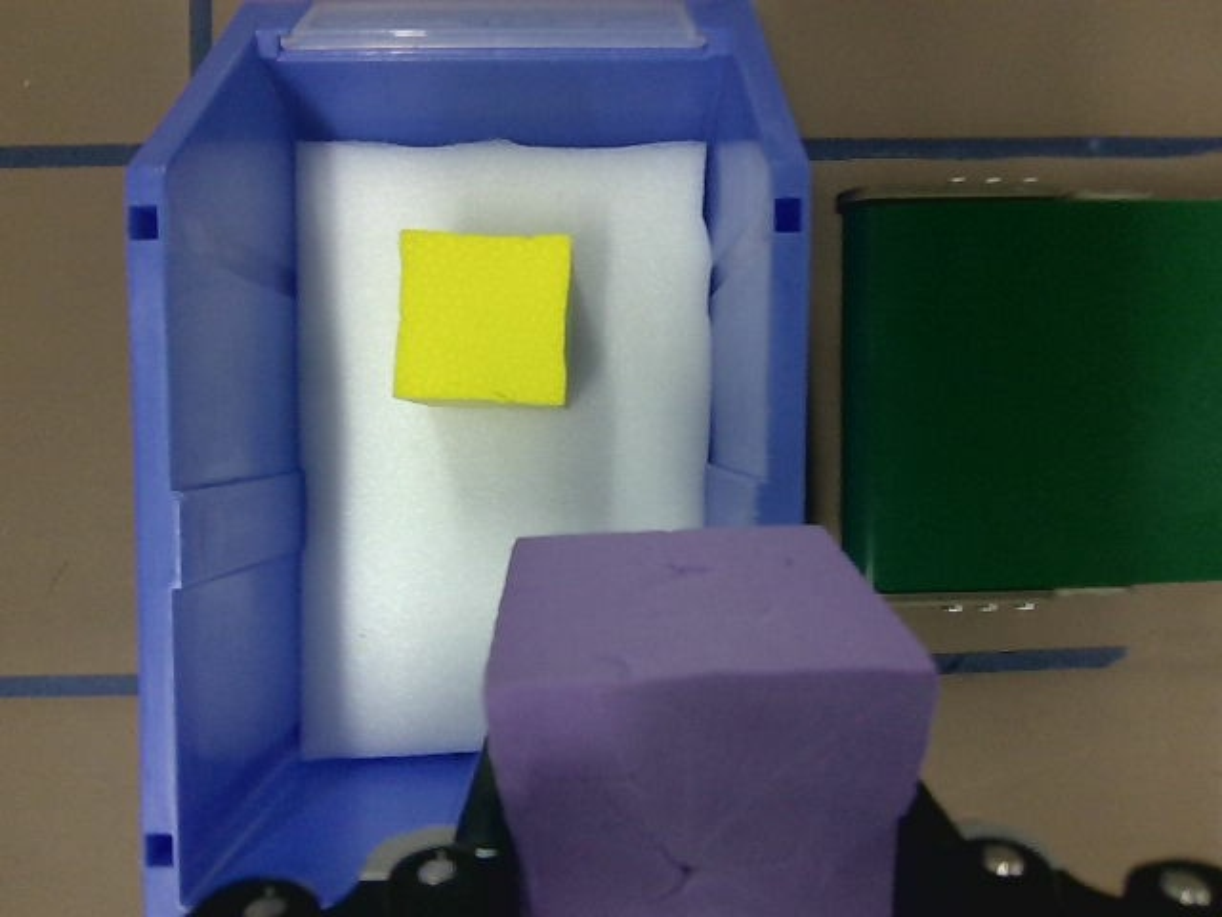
Operator: With y pointing up, when moving the mouse from the yellow block at (485, 297) to the purple block at (711, 702), is the vertical offset negative or positive?
1. negative
2. positive
Robot: 1.
Operator: Is the x-value of the purple block at (711, 702) larger than that of the yellow block at (485, 297) in the image?
1. yes
2. no
Robot: 1.
Operator: Applying a synthetic depth-of-field filter focused right near the lens, which would lose more detail, the purple block at (711, 702) or the yellow block at (485, 297)?
1. the purple block
2. the yellow block
Robot: 2.
Operator: Which statement about distance from the camera is true: the yellow block at (485, 297) is nearer or the purple block at (711, 702) is nearer?
1. the yellow block is nearer
2. the purple block is nearer
Robot: 2.
Operator: Which way, left or right in the camera view, would the purple block at (711, 702) need to slide to close the horizontal gap with the yellow block at (485, 297)?
1. left
2. right
Robot: 1.
